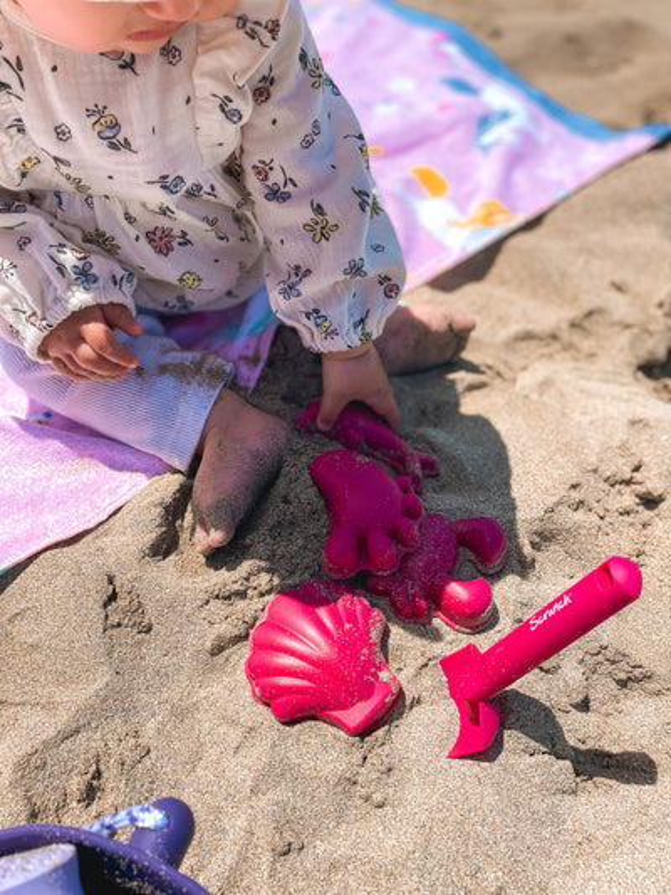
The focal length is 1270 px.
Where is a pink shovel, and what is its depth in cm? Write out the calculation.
Position in the image: (532, 649)
Opposite edges: (448, 756), (633, 563)
Span in the image = √((633 − 448)² + (756 − 563)²) = 267 px
True span ≈ 17.0 cm
Distance from the camera = focal length × true span ÷ span in the image = 1270 × 17.0 ÷ 267 = 80.9 cm
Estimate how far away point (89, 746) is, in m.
0.856
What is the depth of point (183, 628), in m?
0.912
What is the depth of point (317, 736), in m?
0.860
